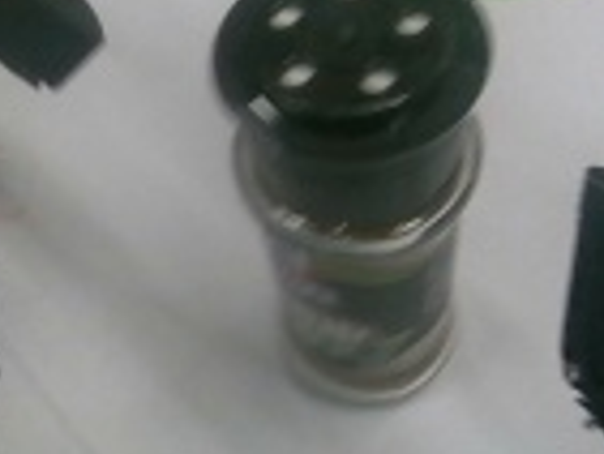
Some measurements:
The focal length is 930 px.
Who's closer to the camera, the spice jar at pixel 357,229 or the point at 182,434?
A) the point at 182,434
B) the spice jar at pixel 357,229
B)

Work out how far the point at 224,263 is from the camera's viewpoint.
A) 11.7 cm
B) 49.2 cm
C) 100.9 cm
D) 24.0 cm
D)

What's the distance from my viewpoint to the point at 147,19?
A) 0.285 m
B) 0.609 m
A)

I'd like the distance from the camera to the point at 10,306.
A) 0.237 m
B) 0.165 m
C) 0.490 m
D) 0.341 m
A)

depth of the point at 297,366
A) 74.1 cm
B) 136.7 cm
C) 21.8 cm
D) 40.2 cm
C)

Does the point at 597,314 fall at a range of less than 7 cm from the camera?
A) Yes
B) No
B)

